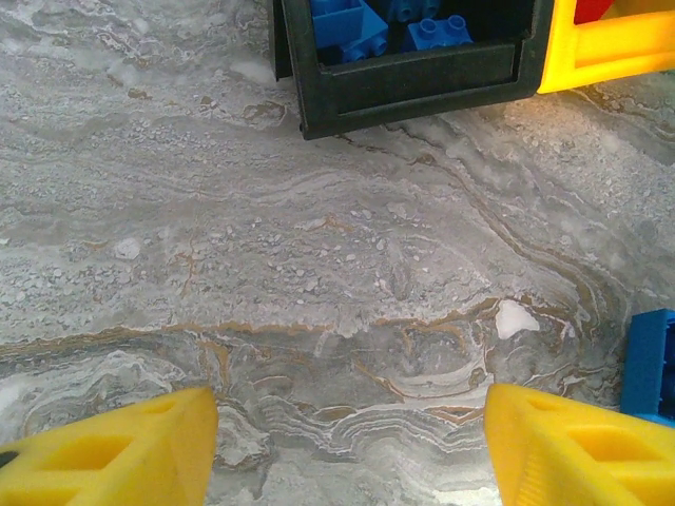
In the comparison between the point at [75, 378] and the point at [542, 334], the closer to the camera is the point at [75, 378].
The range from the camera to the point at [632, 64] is 21.4 centimetres.
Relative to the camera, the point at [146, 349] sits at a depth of 17.1 centimetres.
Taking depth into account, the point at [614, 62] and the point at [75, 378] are 29.1 centimetres apart.
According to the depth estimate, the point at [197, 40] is 22.3 centimetres from the camera.
